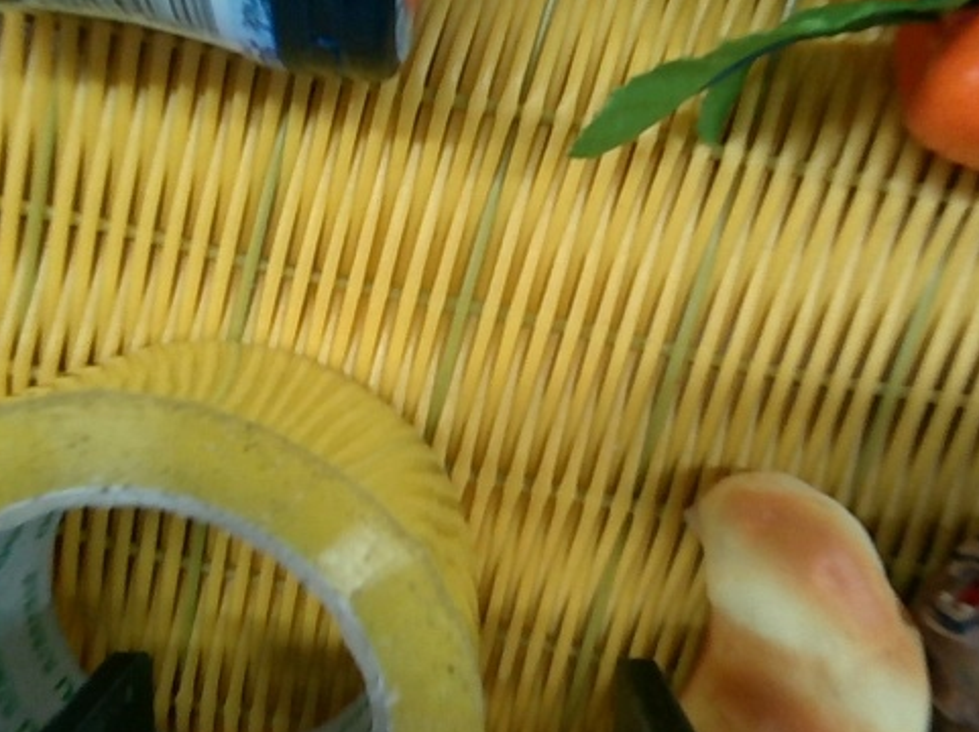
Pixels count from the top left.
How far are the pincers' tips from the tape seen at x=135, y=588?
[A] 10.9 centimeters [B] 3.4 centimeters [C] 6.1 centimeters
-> C
